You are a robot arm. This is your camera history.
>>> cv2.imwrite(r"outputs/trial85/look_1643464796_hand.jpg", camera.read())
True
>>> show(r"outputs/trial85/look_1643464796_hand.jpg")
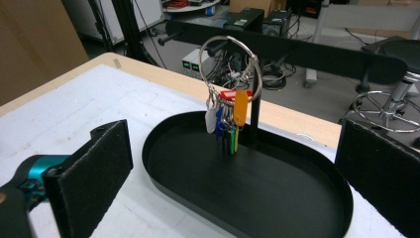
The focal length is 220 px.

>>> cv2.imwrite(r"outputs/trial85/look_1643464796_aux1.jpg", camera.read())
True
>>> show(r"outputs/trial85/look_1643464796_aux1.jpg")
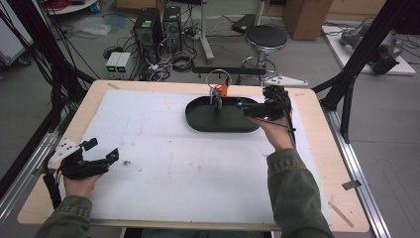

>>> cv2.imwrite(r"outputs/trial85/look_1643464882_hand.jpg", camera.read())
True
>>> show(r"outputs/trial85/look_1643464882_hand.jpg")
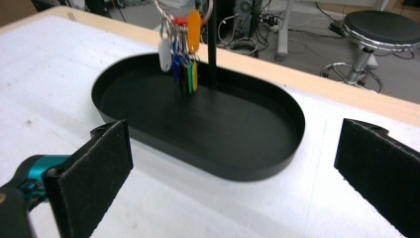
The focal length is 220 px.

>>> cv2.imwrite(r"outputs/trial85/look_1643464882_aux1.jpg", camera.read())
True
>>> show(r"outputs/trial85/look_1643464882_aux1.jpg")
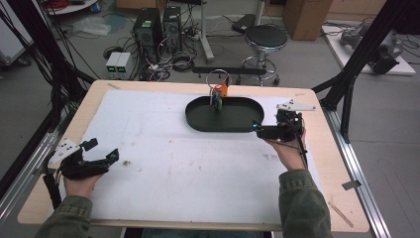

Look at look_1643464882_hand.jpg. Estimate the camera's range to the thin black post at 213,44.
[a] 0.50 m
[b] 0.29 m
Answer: b
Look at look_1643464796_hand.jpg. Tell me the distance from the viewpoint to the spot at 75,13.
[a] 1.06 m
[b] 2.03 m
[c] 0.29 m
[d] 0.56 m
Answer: b
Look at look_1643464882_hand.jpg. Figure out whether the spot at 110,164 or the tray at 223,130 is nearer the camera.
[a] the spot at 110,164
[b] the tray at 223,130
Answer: a
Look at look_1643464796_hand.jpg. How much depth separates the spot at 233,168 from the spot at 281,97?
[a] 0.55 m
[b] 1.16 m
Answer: b
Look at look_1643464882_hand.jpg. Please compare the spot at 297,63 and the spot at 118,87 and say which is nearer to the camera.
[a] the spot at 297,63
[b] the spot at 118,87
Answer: b
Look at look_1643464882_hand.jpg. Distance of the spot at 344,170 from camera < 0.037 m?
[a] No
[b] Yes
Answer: a
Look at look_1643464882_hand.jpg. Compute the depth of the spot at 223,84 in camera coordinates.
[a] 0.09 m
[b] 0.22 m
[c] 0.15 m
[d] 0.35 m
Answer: d
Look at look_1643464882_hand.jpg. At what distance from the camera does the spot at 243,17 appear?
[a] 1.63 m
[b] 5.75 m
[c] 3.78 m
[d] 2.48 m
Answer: a
